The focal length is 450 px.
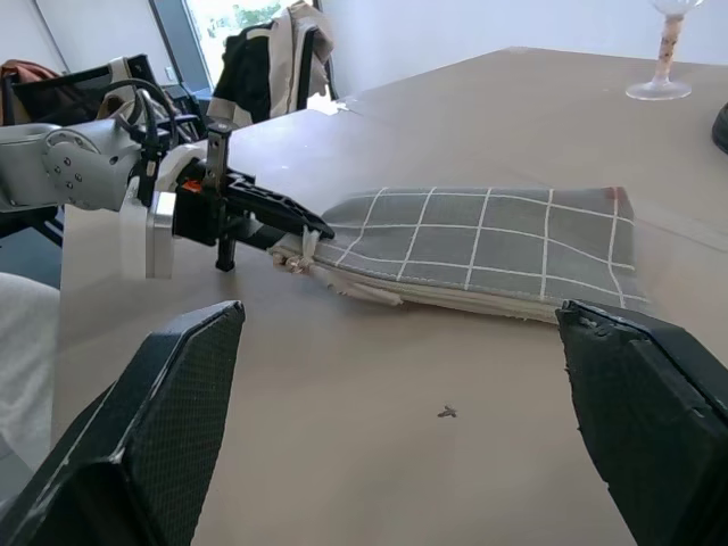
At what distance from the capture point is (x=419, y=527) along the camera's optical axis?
15.9cm

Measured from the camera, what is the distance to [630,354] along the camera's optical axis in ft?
0.236

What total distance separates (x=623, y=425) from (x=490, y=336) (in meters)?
0.168

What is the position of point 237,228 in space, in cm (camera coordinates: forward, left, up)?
(29.6, 8.0, 3.0)

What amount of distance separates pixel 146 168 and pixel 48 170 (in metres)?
0.079

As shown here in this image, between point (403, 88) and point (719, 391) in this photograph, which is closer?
point (719, 391)

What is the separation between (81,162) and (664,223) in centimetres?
38.8

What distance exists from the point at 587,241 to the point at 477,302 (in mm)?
83

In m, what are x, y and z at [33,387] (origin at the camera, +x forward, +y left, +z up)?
(0.569, 0.417, -0.147)

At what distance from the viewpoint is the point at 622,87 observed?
541mm

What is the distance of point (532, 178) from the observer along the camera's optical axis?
1.252 ft

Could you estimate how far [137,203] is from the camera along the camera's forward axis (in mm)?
263

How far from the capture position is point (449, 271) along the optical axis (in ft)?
0.856

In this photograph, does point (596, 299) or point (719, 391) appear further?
point (596, 299)

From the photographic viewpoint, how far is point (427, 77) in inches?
29.57

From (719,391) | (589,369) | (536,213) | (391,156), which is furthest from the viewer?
(391,156)

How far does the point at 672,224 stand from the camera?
292mm

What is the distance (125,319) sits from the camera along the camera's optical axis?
31.7cm

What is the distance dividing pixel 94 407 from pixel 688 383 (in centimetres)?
8.4

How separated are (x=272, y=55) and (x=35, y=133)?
0.827 m

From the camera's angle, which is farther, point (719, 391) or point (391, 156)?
point (391, 156)

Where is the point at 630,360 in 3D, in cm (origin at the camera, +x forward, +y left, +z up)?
(7.2, -4.4, -1.4)

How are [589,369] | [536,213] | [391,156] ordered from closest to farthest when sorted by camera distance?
[589,369] → [536,213] → [391,156]
